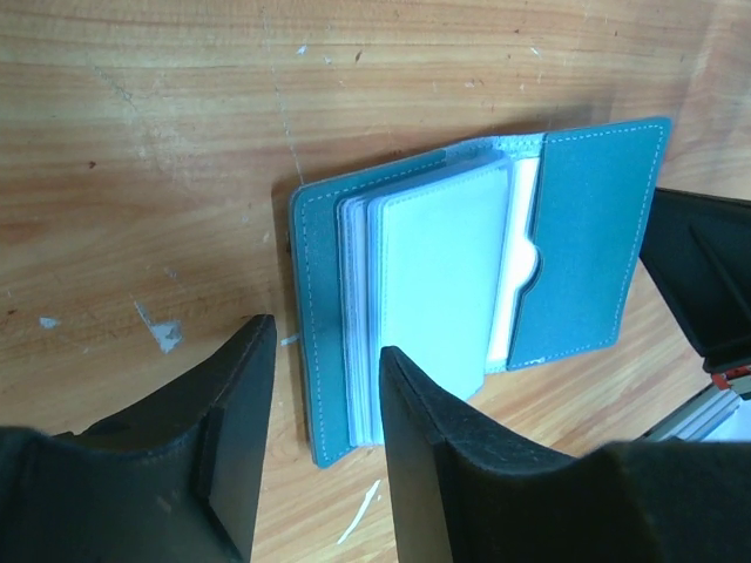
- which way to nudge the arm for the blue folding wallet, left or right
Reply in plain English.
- From what I can see, right.
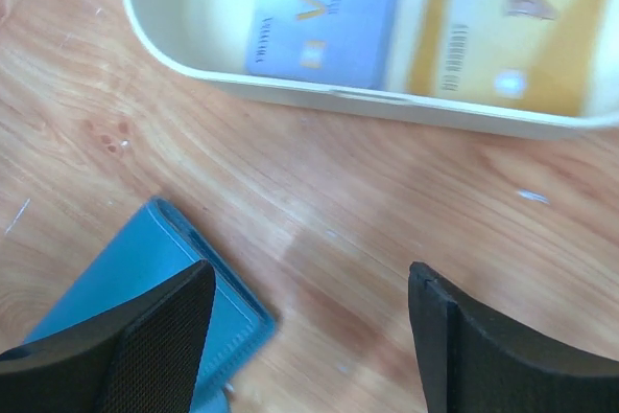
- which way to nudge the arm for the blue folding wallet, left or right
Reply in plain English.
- From what I can see, left.
